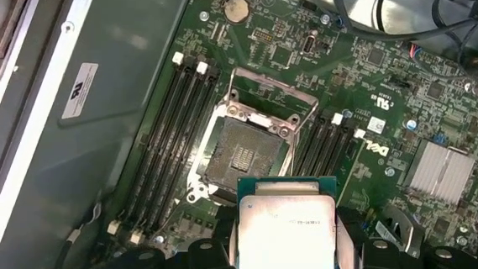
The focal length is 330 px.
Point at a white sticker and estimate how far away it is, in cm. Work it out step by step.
Pixel: (80, 91)
Endpoints: (70, 118), (90, 63)
Span in pixels = √((90 - 70)² + (118 - 63)²) = 59 px
True span ≈ 3.0 cm
Distance from the camera = focal length × true span / span in pixels = 330 × 3.0 / 59 = 16.8 cm
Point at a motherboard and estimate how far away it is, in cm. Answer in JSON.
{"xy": [378, 80], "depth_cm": 28.2}
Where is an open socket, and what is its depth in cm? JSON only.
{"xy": [244, 155], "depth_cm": 28.0}
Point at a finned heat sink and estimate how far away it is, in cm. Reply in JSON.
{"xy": [441, 168], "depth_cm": 27.3}
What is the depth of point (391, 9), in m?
0.293
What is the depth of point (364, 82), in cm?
28.2
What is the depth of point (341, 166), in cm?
27.8
